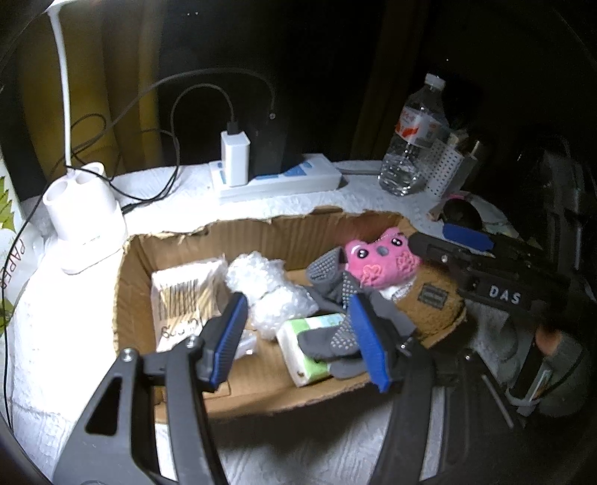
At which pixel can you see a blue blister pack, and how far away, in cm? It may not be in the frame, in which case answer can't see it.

can't see it

Point (313,421) is it farther from camera than the pink plush? (Y/N)
It may not be in the frame, in which case answer can't see it.

N

If I'm looking through this camera, how far away is the torn cardboard box at (239,231), in cm? It may not be in the frame, in which case answer can't see it.

17.6 centimetres

Need depth of point (196,82) from the camera. (in cm)

32.0 centimetres

